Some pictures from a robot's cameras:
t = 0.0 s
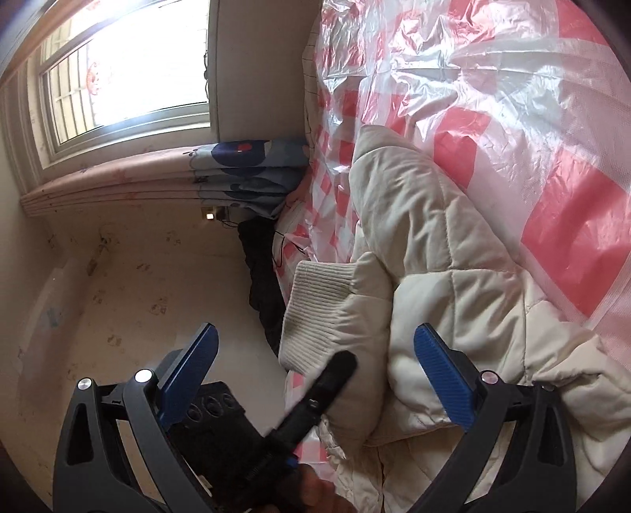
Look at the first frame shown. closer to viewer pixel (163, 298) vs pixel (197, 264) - Pixel (163, 298)
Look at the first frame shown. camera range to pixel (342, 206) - 54.6 centimetres
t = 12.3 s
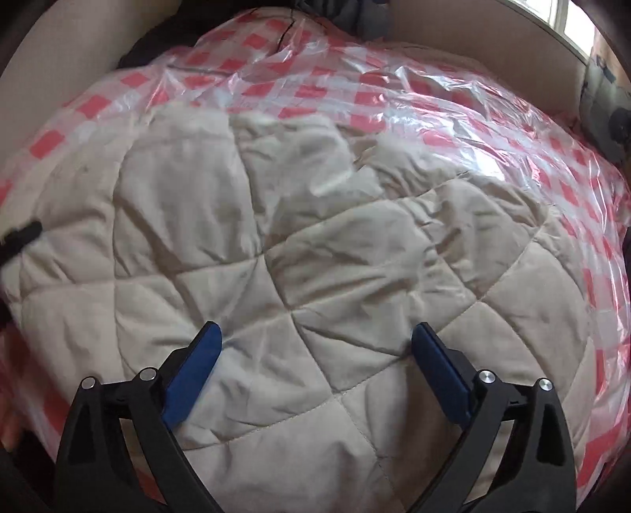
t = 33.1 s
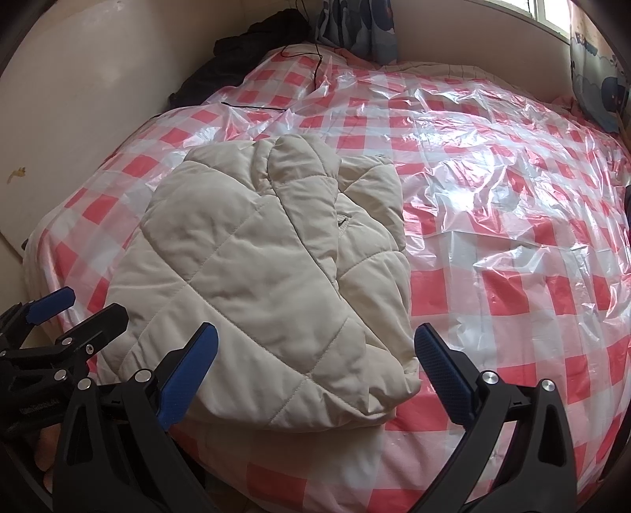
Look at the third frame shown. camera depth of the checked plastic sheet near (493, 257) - 24.7 centimetres
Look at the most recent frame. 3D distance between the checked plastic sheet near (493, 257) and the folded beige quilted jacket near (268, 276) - 26.8 centimetres
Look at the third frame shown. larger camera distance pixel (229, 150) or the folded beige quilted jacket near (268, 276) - Pixel (229, 150)
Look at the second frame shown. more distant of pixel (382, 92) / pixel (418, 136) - Pixel (382, 92)
